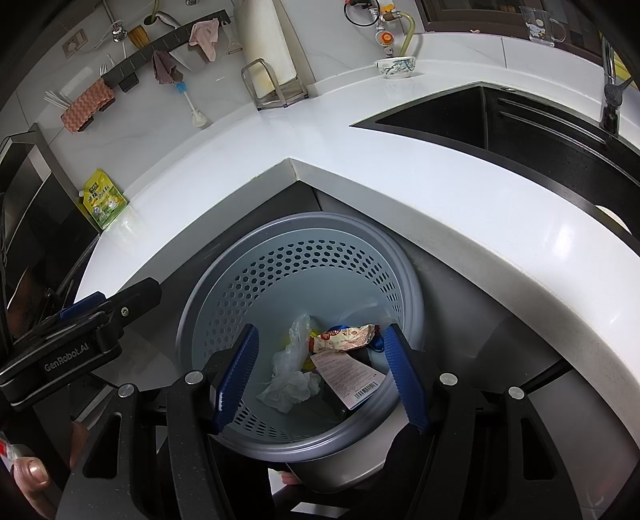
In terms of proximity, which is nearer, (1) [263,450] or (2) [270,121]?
(1) [263,450]

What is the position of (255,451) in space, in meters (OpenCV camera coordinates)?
(-0.052, 0.139, 0.150)

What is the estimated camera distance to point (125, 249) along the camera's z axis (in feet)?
1.024

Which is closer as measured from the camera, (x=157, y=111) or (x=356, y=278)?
(x=356, y=278)

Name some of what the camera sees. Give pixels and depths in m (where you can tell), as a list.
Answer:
- crumpled tissue (290, 387): 0.332 m
- clear plastic scrap (298, 330)
- perforated grey bin (225, 276): 0.312 m
- snack wrapper (346, 337): 0.390 m
- barcoded label (347, 375): 0.301 m

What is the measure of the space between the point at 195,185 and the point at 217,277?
17.1cm

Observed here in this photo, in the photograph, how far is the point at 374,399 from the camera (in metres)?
0.154

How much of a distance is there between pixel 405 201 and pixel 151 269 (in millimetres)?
288

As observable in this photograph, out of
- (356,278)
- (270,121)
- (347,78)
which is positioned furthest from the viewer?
(347,78)

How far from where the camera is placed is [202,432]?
5.1cm

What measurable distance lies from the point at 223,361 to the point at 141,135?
33.04 inches

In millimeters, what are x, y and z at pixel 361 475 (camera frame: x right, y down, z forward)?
(65, 329, 297)

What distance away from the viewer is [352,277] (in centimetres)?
33.8

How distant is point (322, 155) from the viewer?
248 millimetres

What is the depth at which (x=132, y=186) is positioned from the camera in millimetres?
595

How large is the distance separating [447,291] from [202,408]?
200mm

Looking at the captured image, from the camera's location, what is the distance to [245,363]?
0.094m

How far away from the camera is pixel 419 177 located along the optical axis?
0.172 m
